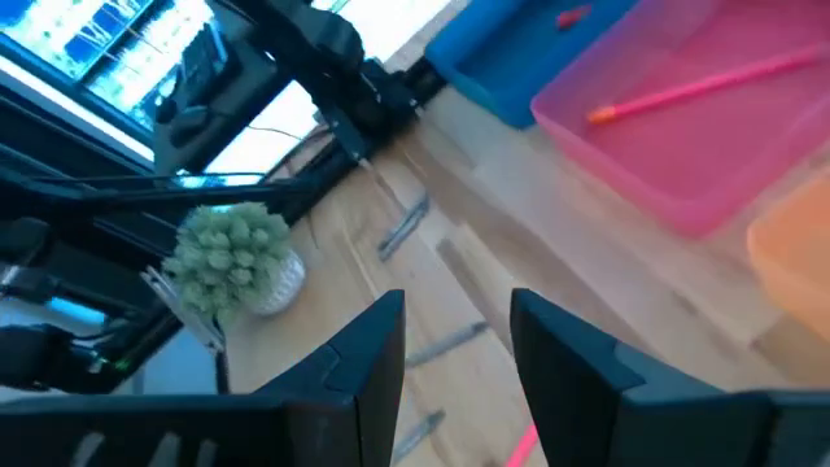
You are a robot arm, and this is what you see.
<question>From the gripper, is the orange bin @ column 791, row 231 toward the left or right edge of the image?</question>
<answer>right</answer>
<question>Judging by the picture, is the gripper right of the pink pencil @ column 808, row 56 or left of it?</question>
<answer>left</answer>
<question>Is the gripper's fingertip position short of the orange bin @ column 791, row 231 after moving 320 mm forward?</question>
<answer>no</answer>
